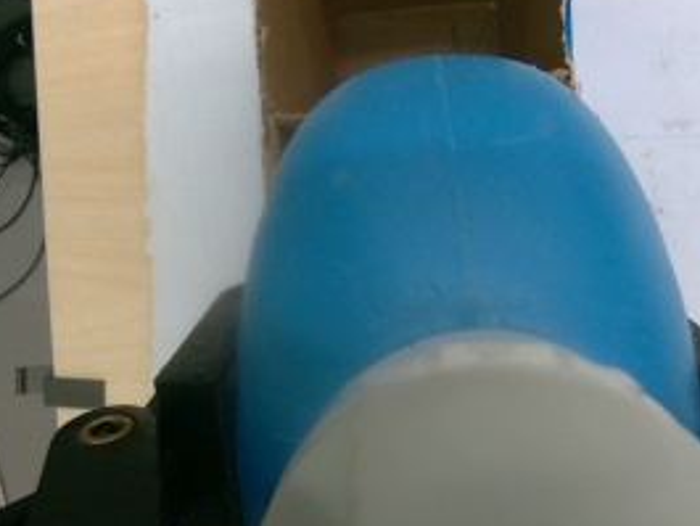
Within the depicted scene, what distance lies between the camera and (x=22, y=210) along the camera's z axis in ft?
3.51

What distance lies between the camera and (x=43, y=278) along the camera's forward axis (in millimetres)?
1073

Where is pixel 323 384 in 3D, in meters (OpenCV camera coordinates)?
(-0.004, 0.017, 0.078)

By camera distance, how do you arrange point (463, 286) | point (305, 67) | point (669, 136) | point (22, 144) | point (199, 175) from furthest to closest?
1. point (22, 144)
2. point (199, 175)
3. point (669, 136)
4. point (305, 67)
5. point (463, 286)

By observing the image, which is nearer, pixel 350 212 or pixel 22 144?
pixel 350 212

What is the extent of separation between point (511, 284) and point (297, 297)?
0.100ft

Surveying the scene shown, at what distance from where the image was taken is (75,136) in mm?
395

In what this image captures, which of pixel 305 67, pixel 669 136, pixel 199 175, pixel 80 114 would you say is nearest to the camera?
pixel 305 67

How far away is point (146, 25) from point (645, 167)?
1.050 feet

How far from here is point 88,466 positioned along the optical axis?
73mm

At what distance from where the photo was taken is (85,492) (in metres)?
0.07

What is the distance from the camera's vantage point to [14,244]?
1.08 meters

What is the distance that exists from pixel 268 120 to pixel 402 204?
11.7 centimetres

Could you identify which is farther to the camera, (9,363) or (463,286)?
(9,363)

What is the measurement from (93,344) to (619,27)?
0.39m

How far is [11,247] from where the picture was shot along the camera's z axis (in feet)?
3.53

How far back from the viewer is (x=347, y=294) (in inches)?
3.16

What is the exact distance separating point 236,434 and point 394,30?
0.30 meters

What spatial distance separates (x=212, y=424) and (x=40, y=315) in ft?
3.73

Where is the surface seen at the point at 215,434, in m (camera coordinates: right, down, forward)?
(-0.020, 0.026, 0.085)

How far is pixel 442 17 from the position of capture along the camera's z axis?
1.106 ft

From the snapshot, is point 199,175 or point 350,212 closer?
point 350,212

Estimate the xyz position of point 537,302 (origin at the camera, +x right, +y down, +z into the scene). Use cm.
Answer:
(2.5, 0.5, 7.5)
